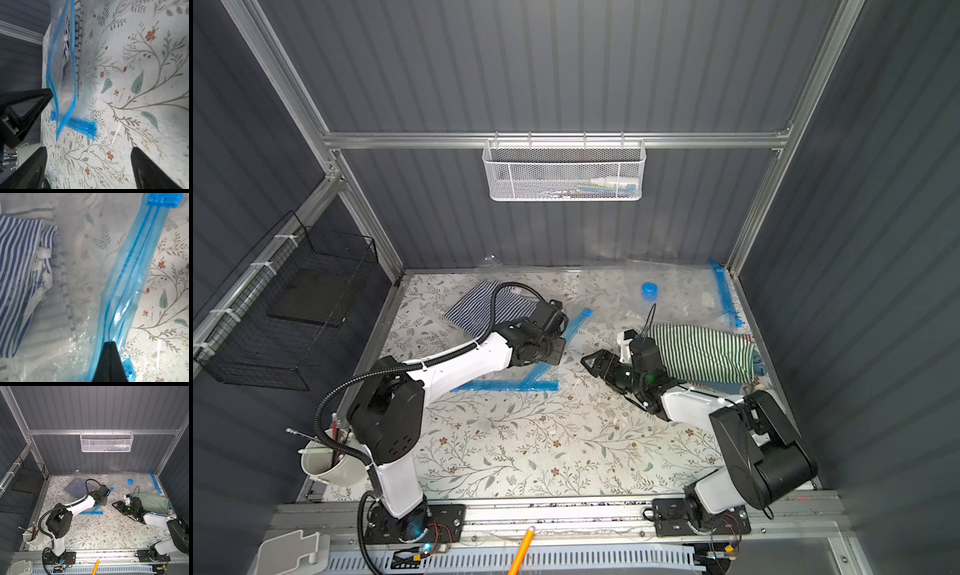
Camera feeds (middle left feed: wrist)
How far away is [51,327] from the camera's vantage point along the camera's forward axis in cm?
19.5

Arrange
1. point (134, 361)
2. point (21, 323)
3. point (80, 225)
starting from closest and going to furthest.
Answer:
point (134, 361), point (21, 323), point (80, 225)

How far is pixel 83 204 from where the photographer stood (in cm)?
21.6

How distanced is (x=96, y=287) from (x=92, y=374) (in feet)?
0.438

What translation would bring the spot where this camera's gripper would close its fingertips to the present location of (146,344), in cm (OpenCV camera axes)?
(7.4, 3.9, 7.3)

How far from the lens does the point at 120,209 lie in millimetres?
203

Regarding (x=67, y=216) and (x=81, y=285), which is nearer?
(x=81, y=285)

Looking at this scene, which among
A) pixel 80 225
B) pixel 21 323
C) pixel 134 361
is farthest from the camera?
pixel 80 225

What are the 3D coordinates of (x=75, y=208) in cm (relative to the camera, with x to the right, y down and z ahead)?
(-3.6, -14.8, 21.8)

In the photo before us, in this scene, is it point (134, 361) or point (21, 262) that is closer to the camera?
point (134, 361)

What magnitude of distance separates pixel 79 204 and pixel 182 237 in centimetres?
21.0

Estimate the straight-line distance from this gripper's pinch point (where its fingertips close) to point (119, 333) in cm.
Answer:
9.0

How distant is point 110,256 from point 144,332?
0.458 ft

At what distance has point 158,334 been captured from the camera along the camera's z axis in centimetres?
16.6

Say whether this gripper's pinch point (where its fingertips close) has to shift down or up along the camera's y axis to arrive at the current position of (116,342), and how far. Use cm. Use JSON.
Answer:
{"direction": "down", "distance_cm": 3.7}

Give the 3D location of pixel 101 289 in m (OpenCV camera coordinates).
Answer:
(0.014, 0.003, 0.190)

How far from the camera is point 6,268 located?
0.202 m

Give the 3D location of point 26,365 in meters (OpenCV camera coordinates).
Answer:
(-0.111, 0.122, 0.195)

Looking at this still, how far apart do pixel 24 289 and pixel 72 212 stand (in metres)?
0.161

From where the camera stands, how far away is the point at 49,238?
0.204 metres

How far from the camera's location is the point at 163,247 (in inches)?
7.13

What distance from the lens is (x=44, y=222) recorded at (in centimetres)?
22.1

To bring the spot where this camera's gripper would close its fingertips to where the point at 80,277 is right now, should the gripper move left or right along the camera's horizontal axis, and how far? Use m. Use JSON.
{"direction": "left", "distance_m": 0.038}

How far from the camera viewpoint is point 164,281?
0.174 meters

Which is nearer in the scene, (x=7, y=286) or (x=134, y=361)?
(x=134, y=361)

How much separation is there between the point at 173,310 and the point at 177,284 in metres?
0.043

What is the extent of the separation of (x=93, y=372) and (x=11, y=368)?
0.138 m
